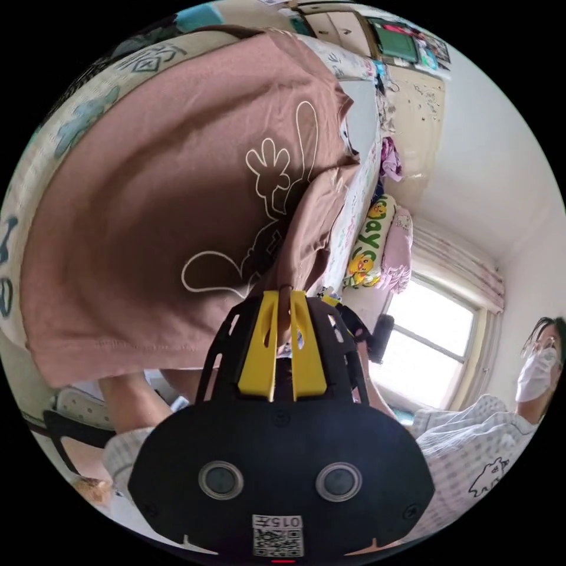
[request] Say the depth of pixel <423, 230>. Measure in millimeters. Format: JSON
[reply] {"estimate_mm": 1906}
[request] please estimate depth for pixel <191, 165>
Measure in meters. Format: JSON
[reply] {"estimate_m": 0.125}
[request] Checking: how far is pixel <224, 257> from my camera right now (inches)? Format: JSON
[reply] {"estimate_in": 8.7}
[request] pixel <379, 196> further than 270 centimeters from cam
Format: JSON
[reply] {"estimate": false}
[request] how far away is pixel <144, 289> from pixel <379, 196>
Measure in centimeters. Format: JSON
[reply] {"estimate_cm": 223.5}
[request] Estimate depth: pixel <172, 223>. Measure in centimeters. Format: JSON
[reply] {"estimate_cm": 13.8}
